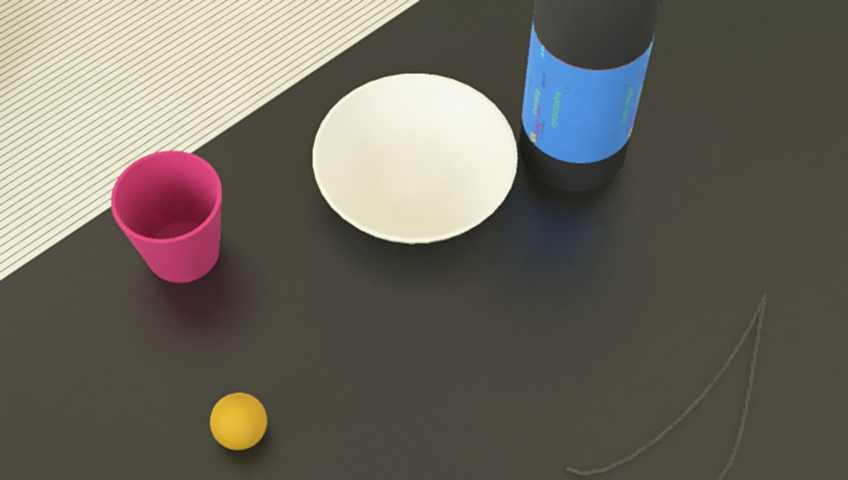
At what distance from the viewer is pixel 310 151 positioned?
106.8cm

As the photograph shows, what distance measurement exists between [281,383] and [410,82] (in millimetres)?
271

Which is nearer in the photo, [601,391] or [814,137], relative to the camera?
[601,391]

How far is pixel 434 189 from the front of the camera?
3.428 feet

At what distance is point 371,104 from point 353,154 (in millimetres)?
44

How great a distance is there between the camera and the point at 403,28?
1.14 meters

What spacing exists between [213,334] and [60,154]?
1201 millimetres

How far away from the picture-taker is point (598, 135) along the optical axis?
3.233 feet

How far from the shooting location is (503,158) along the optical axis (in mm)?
1031

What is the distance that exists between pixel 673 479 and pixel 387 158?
13.46 inches

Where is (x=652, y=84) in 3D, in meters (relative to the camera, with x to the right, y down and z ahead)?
(0.194, -0.132, 1.105)

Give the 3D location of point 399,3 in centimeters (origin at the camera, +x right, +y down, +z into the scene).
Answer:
(-4.2, -40.8, 225.2)

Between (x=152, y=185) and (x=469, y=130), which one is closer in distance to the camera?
(x=152, y=185)

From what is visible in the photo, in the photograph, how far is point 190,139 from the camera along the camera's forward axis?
6.896 ft

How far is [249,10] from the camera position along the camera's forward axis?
2.24m

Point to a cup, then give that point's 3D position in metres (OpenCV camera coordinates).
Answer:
[171,211], at (-0.197, -0.022, 1.018)

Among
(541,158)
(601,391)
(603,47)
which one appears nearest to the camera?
(603,47)

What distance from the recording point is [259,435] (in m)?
0.92

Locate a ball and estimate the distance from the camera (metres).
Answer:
(238, 421), 0.904 metres
